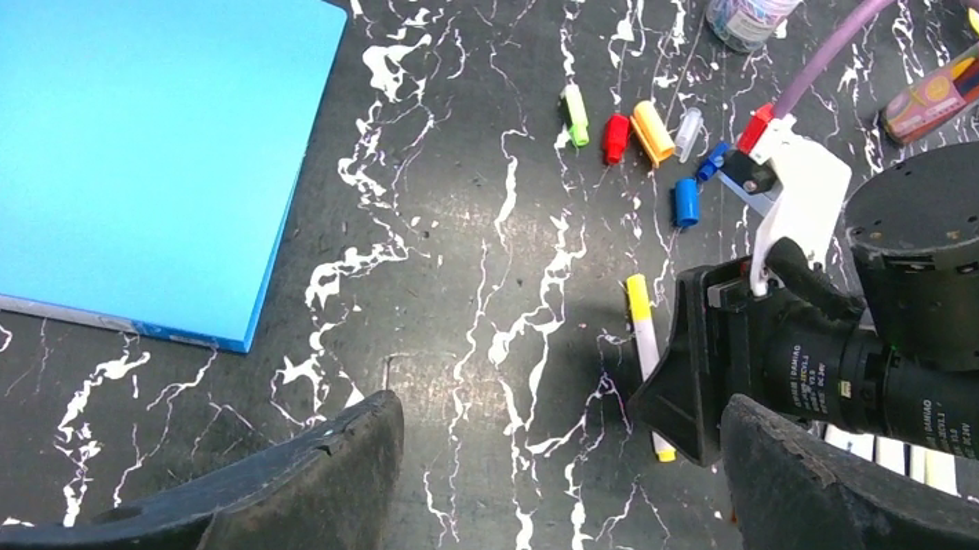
Quick one: lateral offset from the jaws to the yellow highlighter at column 639, row 297, in cm? Leave out the unit. Use signs: + is left. Answer: -4.8
What distance separates the blue cap at column 688, row 186 from the camera, in cm? Leave out the unit. Answer: 42.3
Estimate the distance between the fingertips and the yellow cap at column 647, row 123. Answer in cm. Leave out the unit. Answer: 32.0
By how much, and which way, is the blue cap at column 688, row 186 off to the side of the gripper, in cm? Leave out the unit. Use signs: + is left. Answer: -8.6
